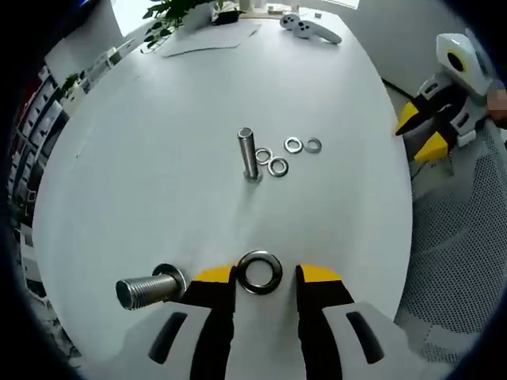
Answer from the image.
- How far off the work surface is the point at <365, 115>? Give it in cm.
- 0.0 centimetres
